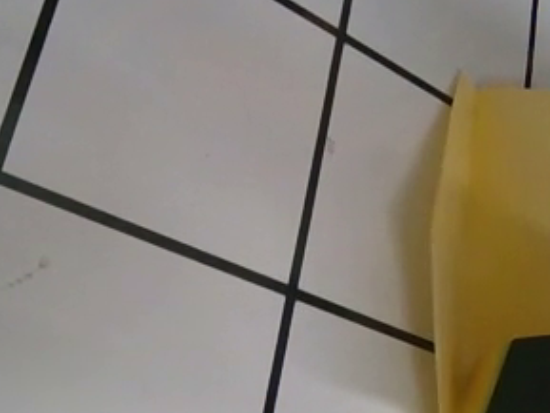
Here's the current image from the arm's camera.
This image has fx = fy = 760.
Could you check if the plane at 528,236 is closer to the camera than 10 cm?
No
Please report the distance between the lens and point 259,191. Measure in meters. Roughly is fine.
In this image, the depth of point 259,191 is roughly 0.25 m.
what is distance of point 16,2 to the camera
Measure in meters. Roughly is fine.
In this image, the depth of point 16,2 is roughly 0.22 m.
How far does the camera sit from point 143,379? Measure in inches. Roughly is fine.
Measured from the camera, point 143,379 is 8 in away.
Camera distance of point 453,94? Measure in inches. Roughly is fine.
The estimated depth of point 453,94 from the camera is 12 in.
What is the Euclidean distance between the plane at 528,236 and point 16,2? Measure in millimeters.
The segment joining the plane at 528,236 and point 16,2 has a length of 213 mm.
